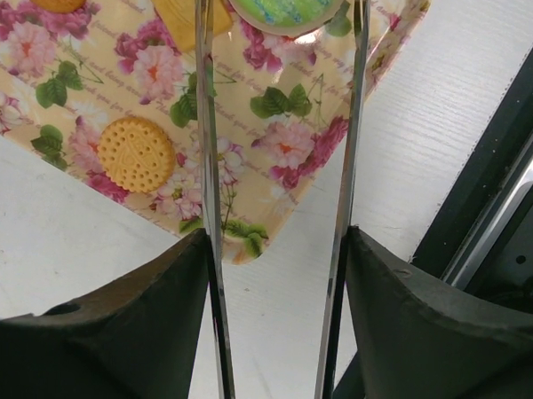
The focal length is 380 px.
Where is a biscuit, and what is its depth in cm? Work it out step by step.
Pixel: (134, 150)
Endpoints: (108, 126), (164, 182)
Apparent span = √((164 − 108)² + (182 − 126)²) = 79 px
True span ≈ 4.8 cm
Distance from the camera = focal length × true span / apparent span = 380 × 4.8 / 79 = 23.1 cm
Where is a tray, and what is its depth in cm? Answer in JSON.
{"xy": [43, 73], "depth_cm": 23.9}
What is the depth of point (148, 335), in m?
0.077
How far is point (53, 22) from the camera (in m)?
0.228
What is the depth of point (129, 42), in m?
0.228
